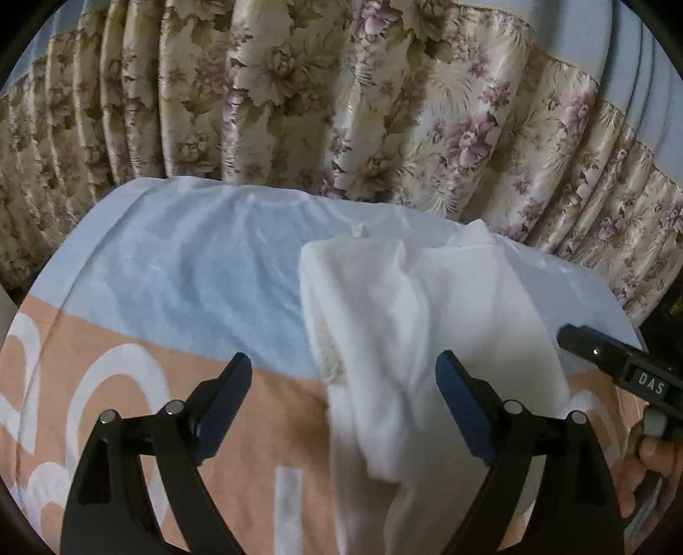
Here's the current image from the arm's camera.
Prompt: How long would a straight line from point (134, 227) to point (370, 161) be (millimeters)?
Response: 452 millimetres.

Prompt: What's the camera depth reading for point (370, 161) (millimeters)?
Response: 508 millimetres.

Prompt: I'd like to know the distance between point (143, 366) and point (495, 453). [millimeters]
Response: 207 millimetres.

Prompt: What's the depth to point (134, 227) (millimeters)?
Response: 218 millimetres.

